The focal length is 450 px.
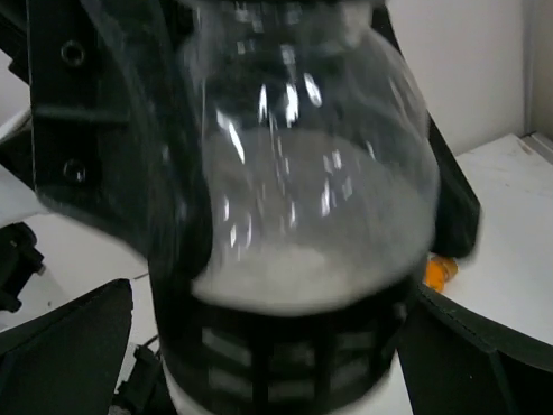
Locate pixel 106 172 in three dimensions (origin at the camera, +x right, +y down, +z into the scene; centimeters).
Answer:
(-4.0, -0.8, 10.4)

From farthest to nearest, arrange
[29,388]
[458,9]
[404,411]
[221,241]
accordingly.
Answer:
[458,9]
[404,411]
[29,388]
[221,241]

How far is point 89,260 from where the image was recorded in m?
0.85

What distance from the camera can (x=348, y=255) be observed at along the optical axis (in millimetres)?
71

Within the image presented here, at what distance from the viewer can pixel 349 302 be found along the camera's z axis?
0.07 m

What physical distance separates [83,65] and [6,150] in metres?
0.17

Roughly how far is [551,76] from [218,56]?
0.88 m

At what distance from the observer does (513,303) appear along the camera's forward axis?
0.60 metres

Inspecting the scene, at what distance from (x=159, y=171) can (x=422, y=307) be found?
0.259 feet

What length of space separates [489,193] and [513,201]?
0.04 metres

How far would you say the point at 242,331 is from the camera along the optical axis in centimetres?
7.3

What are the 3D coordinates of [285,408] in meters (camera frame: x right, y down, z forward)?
(0.002, 0.040, 0.086)

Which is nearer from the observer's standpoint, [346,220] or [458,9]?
[346,220]

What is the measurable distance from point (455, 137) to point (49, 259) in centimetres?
80.3

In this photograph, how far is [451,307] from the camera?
108 millimetres

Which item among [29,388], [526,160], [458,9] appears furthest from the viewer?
[526,160]

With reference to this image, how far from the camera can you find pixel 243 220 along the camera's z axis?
6.4 cm

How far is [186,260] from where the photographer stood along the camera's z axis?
6.4 cm

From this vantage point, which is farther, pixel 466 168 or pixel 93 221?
pixel 466 168

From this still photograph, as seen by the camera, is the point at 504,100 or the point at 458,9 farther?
the point at 504,100

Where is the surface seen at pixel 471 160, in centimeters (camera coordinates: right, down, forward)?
(36.3, -8.6, 82.6)

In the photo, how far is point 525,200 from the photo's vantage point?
72.2 centimetres

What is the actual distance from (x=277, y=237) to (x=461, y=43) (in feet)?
2.62
